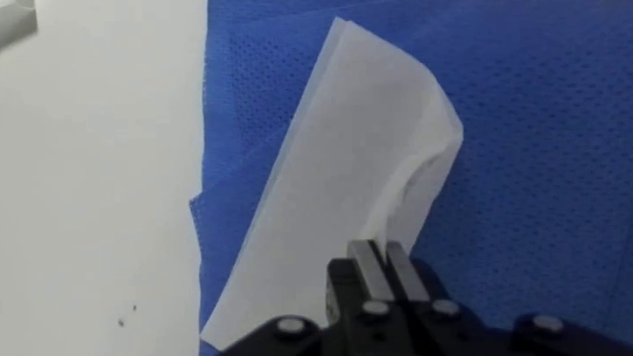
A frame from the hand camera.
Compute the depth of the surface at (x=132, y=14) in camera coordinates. From the lens, the surface at (x=132, y=14) is about 12.1 in away.
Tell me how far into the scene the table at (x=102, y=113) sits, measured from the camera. From where the picture was taken, the table at (x=102, y=113) is about 13.0 in away.
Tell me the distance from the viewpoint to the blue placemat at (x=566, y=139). The blue placemat at (x=566, y=139) lies at roughly 9.0 in from the camera.
